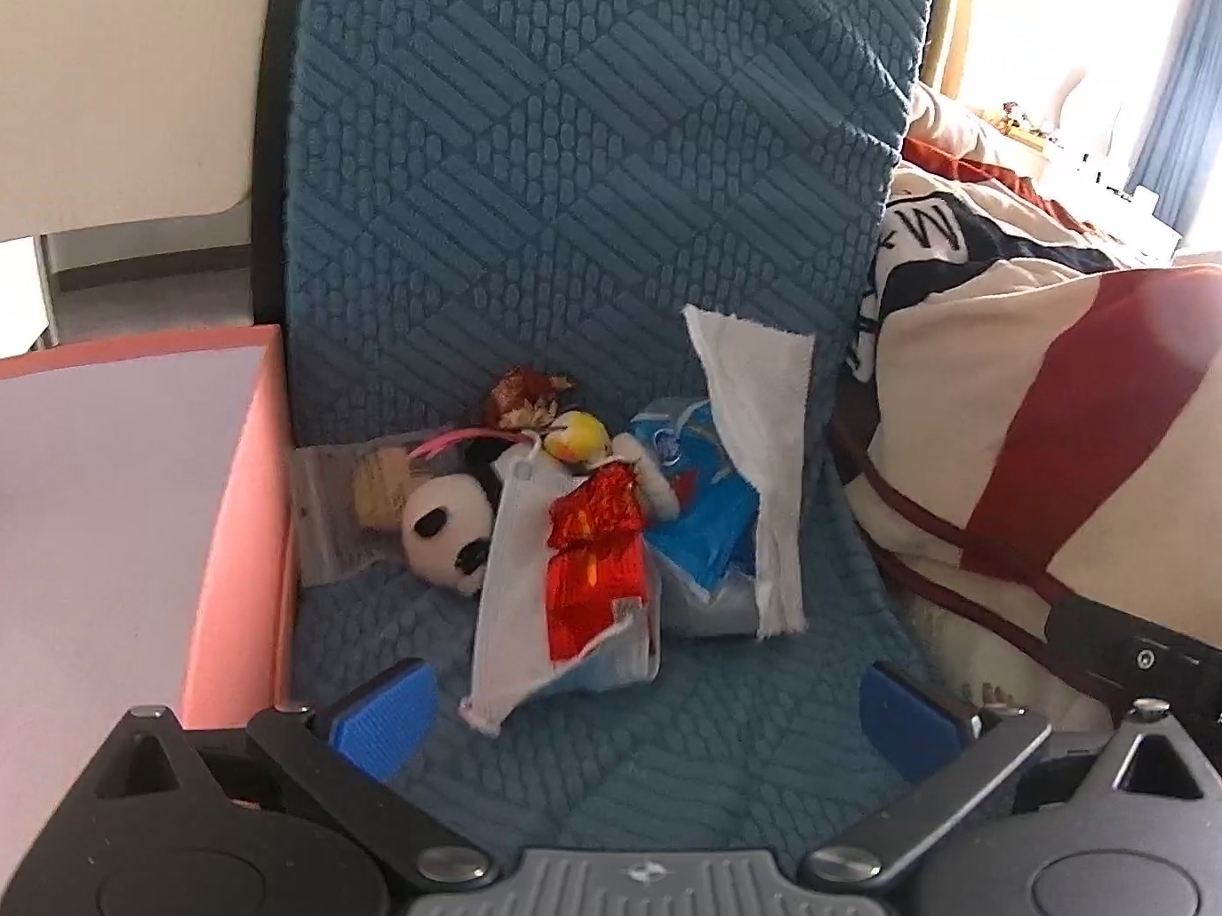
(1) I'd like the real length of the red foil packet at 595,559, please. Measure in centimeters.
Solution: 8.7 cm.
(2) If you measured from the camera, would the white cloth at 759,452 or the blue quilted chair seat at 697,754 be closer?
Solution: The blue quilted chair seat.
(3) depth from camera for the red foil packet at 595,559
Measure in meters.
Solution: 0.331 m.
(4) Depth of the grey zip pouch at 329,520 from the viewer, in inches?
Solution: 14.0 in.
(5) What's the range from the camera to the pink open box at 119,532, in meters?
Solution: 0.286 m.
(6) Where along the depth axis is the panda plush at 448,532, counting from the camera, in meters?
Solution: 0.332 m.
